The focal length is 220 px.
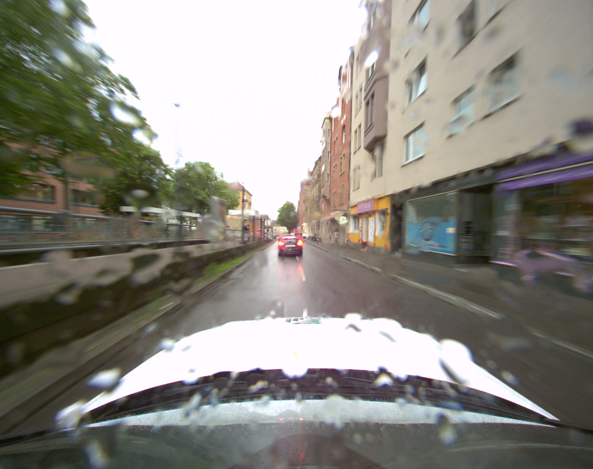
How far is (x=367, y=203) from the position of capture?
16.1m

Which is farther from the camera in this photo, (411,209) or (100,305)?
(411,209)

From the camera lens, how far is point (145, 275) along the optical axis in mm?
4126

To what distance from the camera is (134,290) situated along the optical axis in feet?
12.6

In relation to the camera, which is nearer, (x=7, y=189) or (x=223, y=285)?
(x=223, y=285)

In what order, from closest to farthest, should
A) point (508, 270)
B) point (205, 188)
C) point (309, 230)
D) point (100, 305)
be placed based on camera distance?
point (100, 305) → point (508, 270) → point (205, 188) → point (309, 230)

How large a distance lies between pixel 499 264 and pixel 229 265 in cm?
962

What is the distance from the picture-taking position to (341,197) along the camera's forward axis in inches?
1022

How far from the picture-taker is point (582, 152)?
4.65 meters

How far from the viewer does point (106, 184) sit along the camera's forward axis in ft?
82.4

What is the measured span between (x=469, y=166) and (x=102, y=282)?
971cm

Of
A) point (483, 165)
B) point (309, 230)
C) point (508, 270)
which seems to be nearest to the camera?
point (508, 270)

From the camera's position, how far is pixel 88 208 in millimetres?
32258

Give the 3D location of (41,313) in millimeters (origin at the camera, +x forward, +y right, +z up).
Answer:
(2396, -2795, -851)

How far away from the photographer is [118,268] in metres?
4.47

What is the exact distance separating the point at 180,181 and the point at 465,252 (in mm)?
10777

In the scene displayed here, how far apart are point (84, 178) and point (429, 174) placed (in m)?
42.9

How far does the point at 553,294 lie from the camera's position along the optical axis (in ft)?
16.4

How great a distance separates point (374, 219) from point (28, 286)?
1520 centimetres

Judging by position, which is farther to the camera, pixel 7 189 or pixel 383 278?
pixel 7 189

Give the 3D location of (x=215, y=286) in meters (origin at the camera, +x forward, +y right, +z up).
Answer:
(6.88, -2.63, -1.62)

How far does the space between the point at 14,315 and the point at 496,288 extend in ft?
27.8

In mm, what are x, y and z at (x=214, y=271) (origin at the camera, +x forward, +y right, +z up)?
(7937, -3084, -1349)
